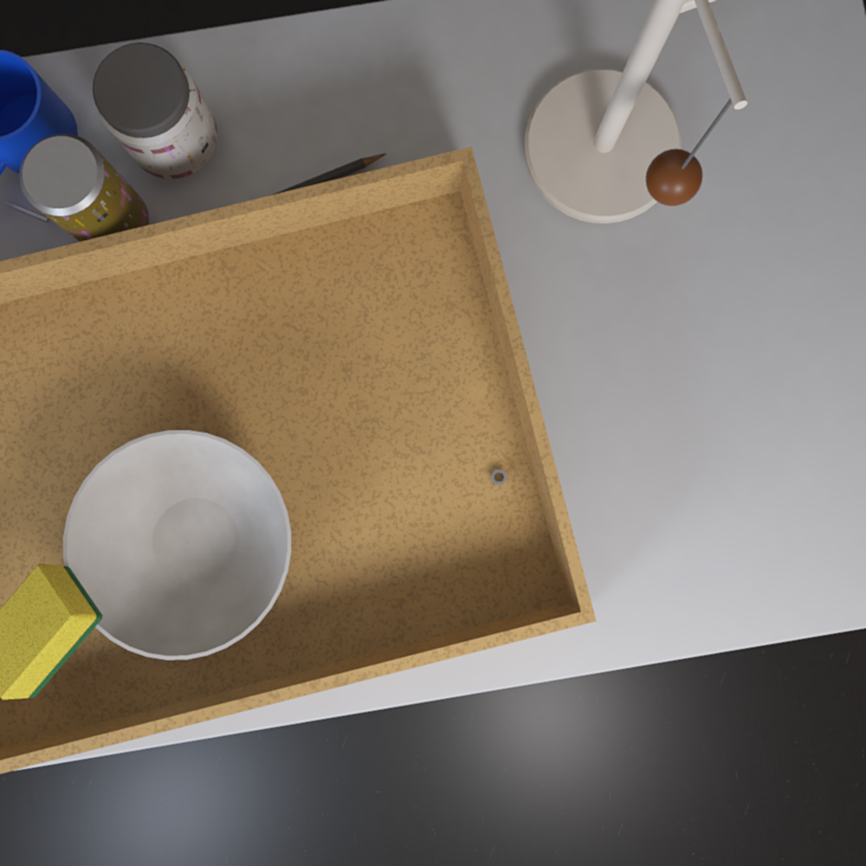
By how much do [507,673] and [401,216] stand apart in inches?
16.39

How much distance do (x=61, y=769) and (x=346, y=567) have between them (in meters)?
0.842

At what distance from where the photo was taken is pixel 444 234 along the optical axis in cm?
83.1

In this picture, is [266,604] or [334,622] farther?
[334,622]

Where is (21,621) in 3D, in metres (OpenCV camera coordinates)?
(-0.316, 0.145, 0.709)

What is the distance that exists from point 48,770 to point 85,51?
3.408ft

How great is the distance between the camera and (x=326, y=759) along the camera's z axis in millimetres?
1380

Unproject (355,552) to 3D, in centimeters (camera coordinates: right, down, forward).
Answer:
(-6.8, 10.4, 80.6)

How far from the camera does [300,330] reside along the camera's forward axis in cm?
82.3

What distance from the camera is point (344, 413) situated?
2.680ft

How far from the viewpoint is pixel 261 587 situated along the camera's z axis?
30.56 inches

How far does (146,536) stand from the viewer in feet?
2.633

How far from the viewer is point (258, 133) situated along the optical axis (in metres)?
0.842

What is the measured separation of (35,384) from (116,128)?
0.779ft

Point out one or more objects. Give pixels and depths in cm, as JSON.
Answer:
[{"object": "sponge", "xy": [42, 629], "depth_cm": 69.9}, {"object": "jar", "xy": [154, 110], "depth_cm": 73.9}]

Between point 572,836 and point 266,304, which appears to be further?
point 572,836

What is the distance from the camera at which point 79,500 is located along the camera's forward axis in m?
0.751

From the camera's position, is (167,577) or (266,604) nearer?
(266,604)
